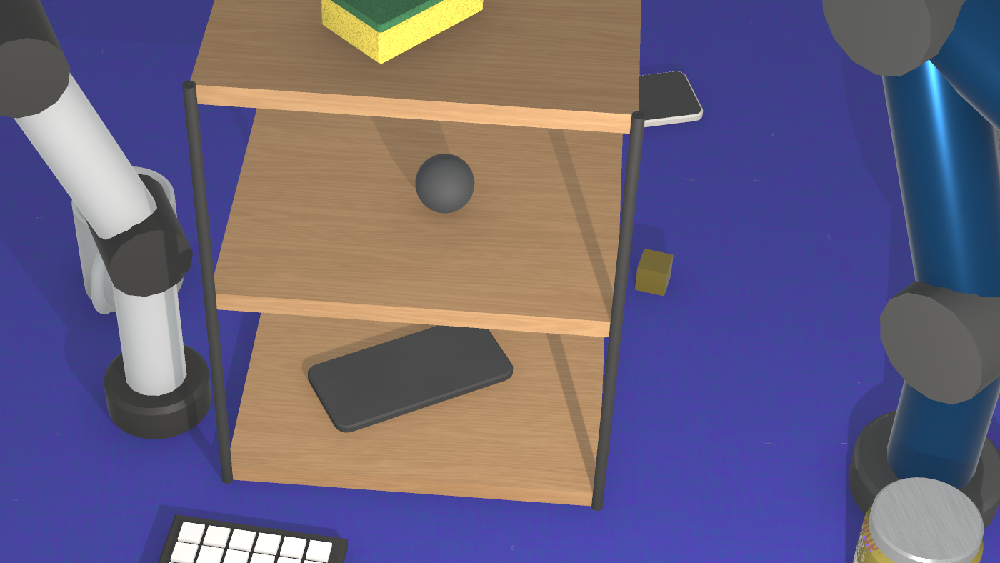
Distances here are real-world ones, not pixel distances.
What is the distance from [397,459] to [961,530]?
0.421m

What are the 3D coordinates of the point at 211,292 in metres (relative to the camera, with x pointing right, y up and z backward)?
(-0.199, -0.008, -1.317)

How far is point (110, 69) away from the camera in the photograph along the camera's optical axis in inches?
71.71

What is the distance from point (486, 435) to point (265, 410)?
0.174 metres

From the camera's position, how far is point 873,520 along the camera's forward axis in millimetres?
1325

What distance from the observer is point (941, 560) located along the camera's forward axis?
1.300 m

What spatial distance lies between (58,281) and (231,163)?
0.204m

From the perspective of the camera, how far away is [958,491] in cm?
134.5

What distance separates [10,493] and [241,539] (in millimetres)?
188

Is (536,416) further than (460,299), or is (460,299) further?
(536,416)

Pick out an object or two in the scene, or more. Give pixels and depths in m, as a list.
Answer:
- block [653,272]: 1.606 m

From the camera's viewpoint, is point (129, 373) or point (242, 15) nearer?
point (242, 15)

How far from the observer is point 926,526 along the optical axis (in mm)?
1321

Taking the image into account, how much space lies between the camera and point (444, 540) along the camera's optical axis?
1.422m

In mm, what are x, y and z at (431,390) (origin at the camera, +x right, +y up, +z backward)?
(-53, -85, -1500)

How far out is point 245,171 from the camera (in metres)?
1.418

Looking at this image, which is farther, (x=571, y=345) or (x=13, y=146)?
(x=13, y=146)

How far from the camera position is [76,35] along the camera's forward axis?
1.859 m
